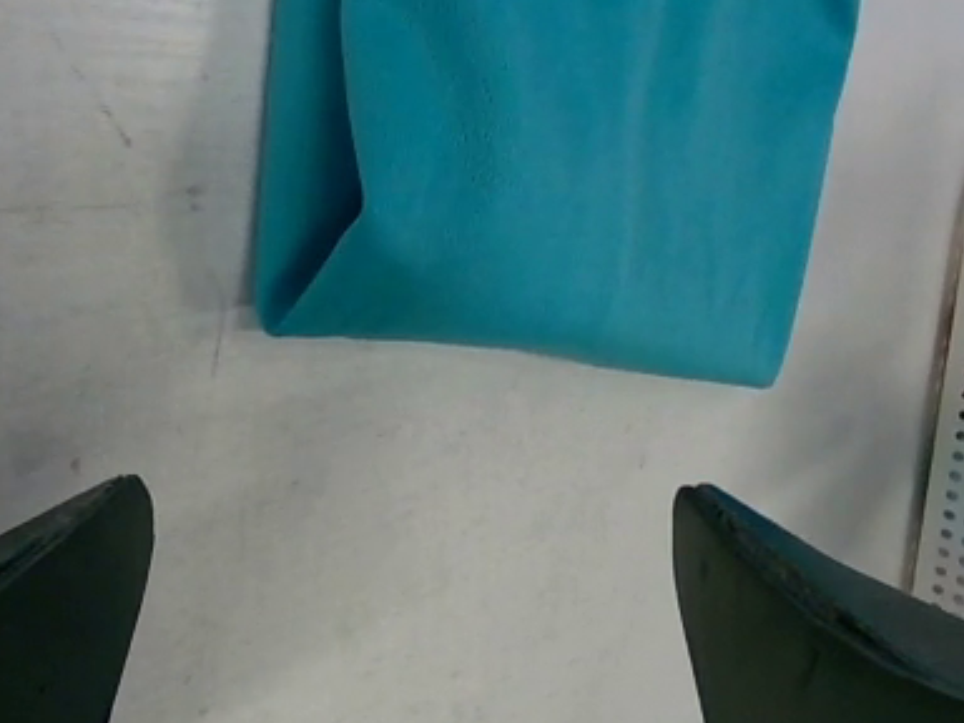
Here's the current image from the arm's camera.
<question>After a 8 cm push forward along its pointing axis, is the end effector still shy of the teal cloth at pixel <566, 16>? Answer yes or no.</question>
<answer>Yes</answer>
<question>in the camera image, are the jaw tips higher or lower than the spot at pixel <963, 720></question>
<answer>Higher</answer>
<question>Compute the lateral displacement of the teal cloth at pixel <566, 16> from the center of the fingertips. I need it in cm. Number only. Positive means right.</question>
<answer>+3.1</answer>
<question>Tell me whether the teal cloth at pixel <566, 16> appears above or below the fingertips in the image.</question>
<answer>Above</answer>
